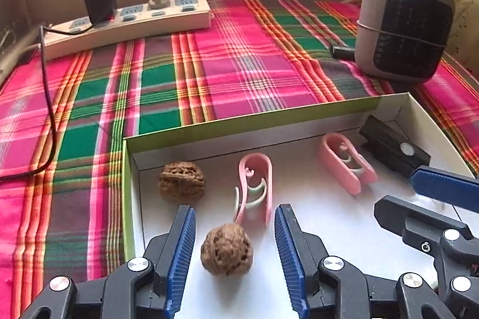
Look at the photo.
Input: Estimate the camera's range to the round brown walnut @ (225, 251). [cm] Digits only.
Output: 12.6
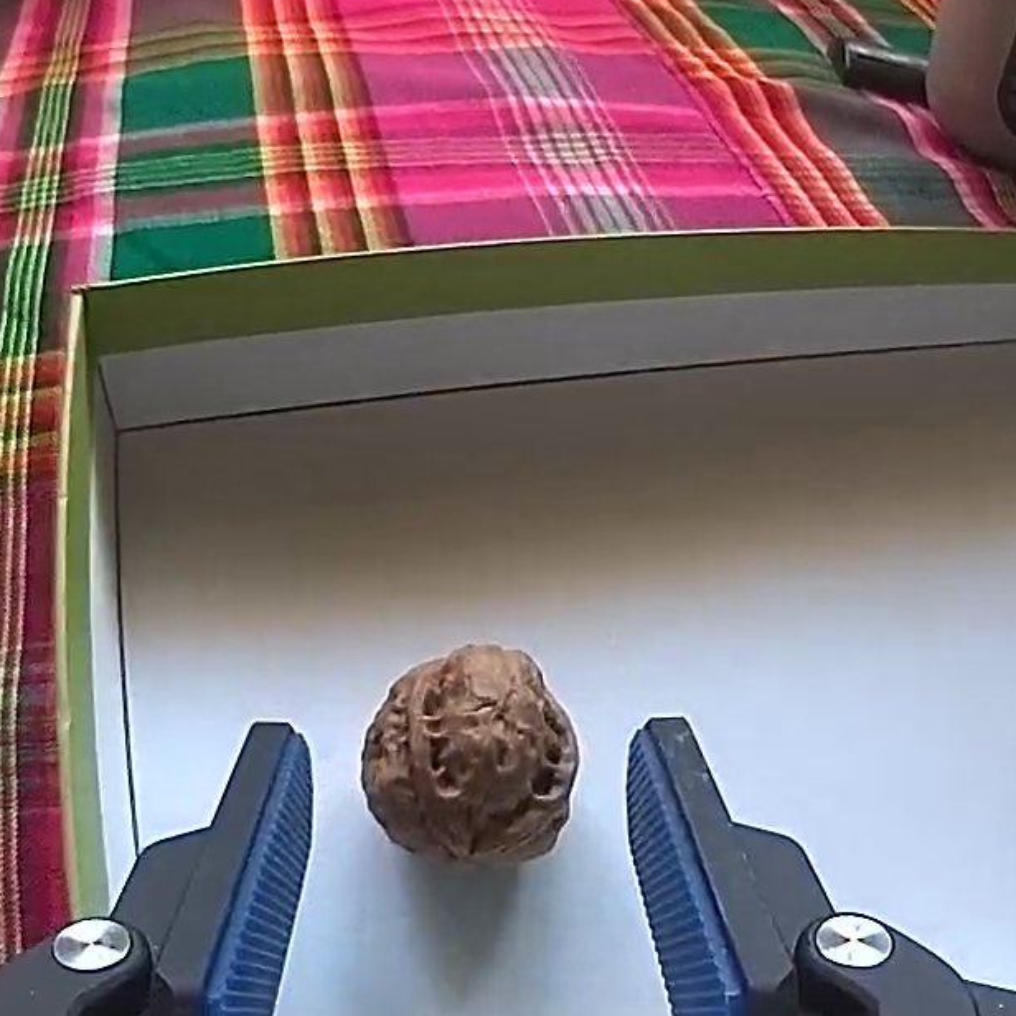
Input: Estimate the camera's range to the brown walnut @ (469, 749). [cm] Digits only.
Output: 12.2
